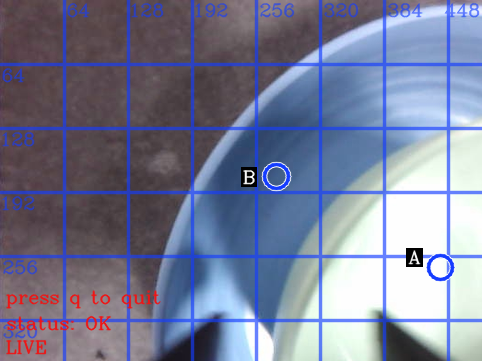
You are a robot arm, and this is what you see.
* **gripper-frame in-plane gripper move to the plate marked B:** left: 0.9 centimeters, up: 3.6 centimeters
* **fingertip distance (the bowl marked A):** 6.4 centimeters
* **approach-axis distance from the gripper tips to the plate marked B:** 3.4 centimeters
